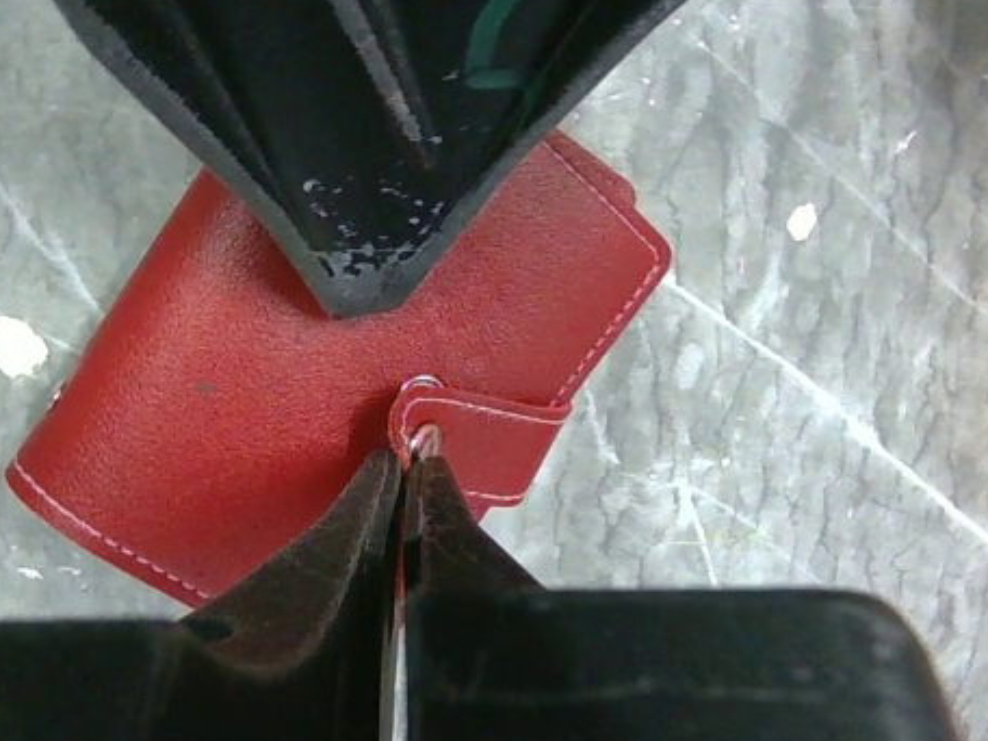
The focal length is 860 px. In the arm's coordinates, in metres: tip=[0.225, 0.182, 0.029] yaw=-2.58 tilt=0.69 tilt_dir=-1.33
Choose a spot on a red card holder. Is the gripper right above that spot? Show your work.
Red card holder: at (219, 410)
Going straight down, the gripper lands at: (397, 424)
Error right in the image ≈ -0.034 m
Error up in the image ≈ 0.010 m
Image right, in the arm's axes = (cos(yaw), sin(yaw)) = (cos(-2.58), sin(-2.58)) = (-0.846, -0.533)
Image up, in the arm's axes = (-sin(yaw), cos(yaw)) = (0.533, -0.846)
Move = error right × image right + error up × image up = -0.034 × (-0.846, -0.533) + 0.010 × (0.533, -0.846) = (0.034, 0.010) m
Target = tip + move = (0.225, 0.182) + (0.034, 0.010) = (0.259, 0.192) m
Length of the move = √(0.034² + 0.010²) = 0.035 m
Lined up (within 0.02 m)? 0.035 ≥ 0.02, so no
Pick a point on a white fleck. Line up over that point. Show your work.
White fleck: at (18, 349)
Going straight down, the gripper lands at: (397, 424)
Error right in the image ≈ -0.068 m
Error up in the image ≈ 0.018 m
Image right, in the arm's axes = (cos(yaw), sin(yaw)) = (cos(-2.58), sin(-2.58)) = (-0.846, -0.533)
Image up, in the arm's axes = (-sin(yaw), cos(yaw)) = (0.533, -0.846)
Move = error right × image right + error up × image up = -0.068 × (-0.846, -0.533) + 0.018 × (0.533, -0.846) = (0.067, 0.021) m
Target = tip + move = (0.225, 0.182) + (0.067, 0.021) = (0.292, 0.203) m
Length of the move = √(0.067² + 0.021²) = 0.070 m
Lined up to begin with (within 0.02 m)? 0.070 ≥ 0.02, so no
